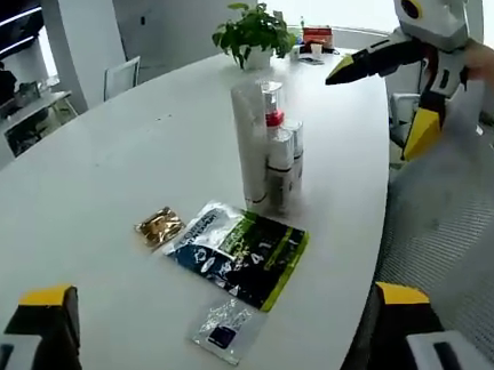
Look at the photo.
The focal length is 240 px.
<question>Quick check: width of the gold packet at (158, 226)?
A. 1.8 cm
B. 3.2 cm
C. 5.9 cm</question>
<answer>C. 5.9 cm</answer>
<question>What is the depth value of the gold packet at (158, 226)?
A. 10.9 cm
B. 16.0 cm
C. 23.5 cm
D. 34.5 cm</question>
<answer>D. 34.5 cm</answer>
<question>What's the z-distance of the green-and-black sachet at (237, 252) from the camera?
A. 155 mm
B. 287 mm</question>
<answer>B. 287 mm</answer>
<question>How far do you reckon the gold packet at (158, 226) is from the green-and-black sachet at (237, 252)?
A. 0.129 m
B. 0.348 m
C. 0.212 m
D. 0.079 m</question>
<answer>A. 0.129 m</answer>
